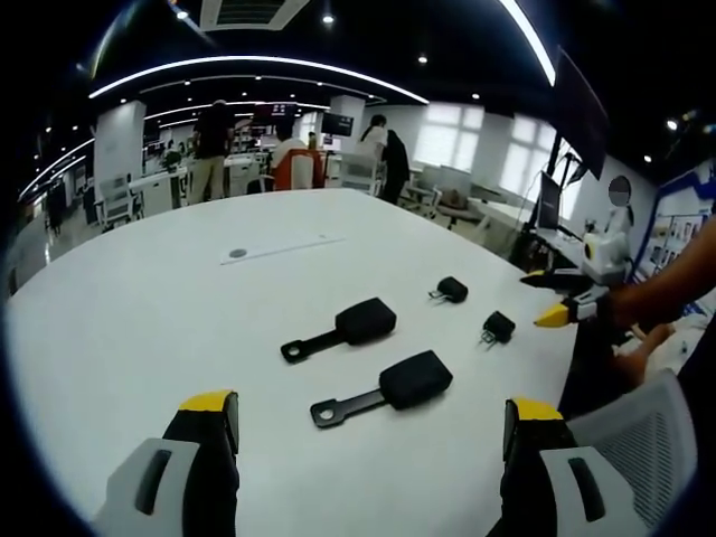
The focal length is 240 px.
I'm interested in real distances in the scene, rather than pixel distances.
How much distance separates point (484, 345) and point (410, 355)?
5.30 inches

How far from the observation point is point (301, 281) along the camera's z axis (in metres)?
0.408

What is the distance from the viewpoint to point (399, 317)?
0.368 metres

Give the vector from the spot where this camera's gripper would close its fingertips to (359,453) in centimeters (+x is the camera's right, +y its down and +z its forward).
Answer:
(-1.2, 9.6, 7.0)

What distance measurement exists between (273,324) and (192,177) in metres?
2.743

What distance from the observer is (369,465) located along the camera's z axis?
0.578ft

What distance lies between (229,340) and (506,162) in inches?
192.79

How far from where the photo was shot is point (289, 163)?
6.978 ft

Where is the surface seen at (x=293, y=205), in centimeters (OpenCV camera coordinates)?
(-27.4, -30.9, 80.3)

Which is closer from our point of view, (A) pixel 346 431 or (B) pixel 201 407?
(B) pixel 201 407

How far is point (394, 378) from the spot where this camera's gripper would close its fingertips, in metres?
0.132

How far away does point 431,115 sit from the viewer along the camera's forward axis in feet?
13.849

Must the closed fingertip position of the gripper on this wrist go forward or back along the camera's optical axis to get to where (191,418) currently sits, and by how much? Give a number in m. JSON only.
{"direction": "back", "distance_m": 0.052}

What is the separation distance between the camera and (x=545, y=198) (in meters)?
0.675

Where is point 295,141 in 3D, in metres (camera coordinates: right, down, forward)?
(-0.779, -1.594, 2.114)

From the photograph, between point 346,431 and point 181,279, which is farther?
point 181,279

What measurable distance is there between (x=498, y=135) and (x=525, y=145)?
587mm

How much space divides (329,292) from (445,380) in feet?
0.771

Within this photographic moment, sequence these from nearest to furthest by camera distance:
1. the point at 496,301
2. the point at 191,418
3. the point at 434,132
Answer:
the point at 191,418 < the point at 496,301 < the point at 434,132

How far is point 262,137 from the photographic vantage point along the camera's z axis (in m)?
2.927

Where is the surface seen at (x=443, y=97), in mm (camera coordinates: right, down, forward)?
(1674, -4271, 3816)

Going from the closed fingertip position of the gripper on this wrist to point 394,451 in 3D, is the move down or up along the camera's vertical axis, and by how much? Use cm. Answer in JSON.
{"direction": "down", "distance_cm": 9.9}

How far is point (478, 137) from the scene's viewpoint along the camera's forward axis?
368.3 cm

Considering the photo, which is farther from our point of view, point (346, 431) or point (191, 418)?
point (346, 431)

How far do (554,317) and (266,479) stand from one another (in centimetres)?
36.7

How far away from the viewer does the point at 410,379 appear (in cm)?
23.8

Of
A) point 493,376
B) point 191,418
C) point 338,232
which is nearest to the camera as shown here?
point 191,418
